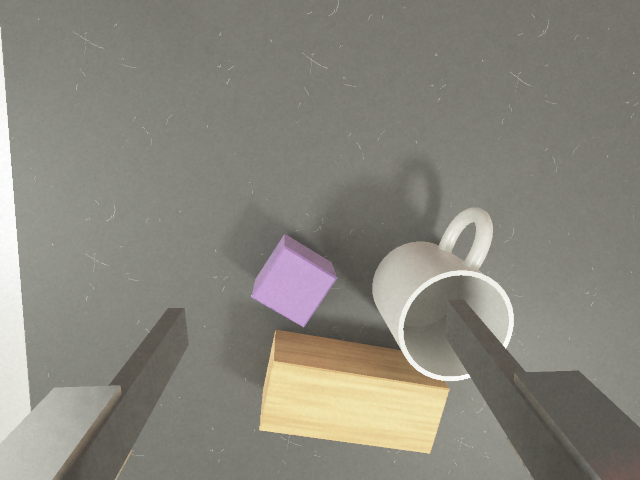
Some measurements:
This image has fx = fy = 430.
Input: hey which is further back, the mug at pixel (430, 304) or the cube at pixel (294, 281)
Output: Of the mug at pixel (430, 304) and the cube at pixel (294, 281), the more distant from the viewpoint is the mug.
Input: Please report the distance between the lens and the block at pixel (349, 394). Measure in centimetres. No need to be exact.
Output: The camera sees the block at pixel (349, 394) at a depth of 30 cm.
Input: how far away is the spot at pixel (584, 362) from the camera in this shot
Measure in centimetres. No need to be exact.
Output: The range from the camera to the spot at pixel (584, 362) is 37 cm.
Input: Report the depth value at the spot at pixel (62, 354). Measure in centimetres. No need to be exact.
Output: The spot at pixel (62, 354) is at a depth of 33 cm.
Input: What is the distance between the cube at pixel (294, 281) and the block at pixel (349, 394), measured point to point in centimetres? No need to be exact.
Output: Taking depth into account, the cube at pixel (294, 281) and the block at pixel (349, 394) are 9 cm apart.
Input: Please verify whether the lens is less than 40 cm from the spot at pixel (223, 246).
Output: Yes
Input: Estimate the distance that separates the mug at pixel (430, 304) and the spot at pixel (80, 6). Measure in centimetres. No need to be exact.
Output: The vector from the mug at pixel (430, 304) to the spot at pixel (80, 6) has a length of 32 cm.
